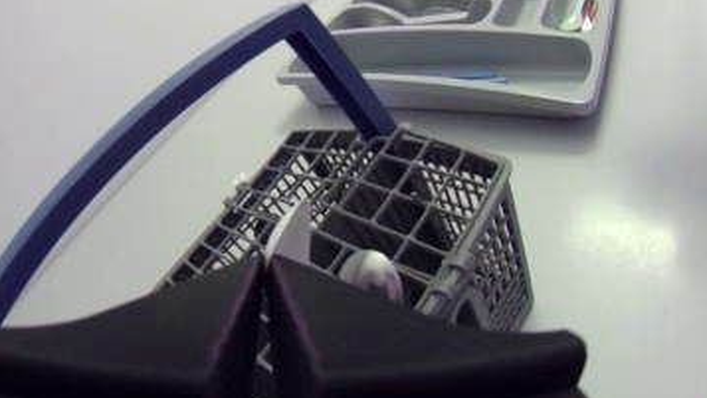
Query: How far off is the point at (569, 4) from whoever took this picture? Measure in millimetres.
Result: 418 mm
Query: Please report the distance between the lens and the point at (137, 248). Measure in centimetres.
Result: 50.5 cm
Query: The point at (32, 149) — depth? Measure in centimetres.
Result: 55.0 cm
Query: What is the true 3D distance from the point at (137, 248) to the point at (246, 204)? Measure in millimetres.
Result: 328 mm
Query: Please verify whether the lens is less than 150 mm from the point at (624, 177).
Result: no
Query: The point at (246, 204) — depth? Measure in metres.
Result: 0.253 m
